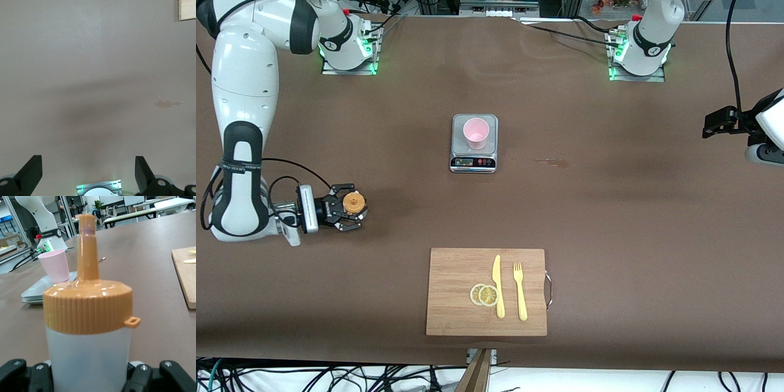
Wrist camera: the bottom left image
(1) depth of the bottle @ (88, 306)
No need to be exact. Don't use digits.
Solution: three inches
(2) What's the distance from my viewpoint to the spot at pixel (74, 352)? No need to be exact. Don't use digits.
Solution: three inches
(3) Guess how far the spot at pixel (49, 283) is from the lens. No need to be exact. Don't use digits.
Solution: nineteen inches
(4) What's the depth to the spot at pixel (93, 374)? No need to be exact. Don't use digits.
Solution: three inches
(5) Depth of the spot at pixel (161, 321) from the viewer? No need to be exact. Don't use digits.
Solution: eleven inches
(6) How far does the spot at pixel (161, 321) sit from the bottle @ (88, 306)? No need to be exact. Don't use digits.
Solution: ten inches
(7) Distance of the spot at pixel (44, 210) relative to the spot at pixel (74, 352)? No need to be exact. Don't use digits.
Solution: forty-two inches
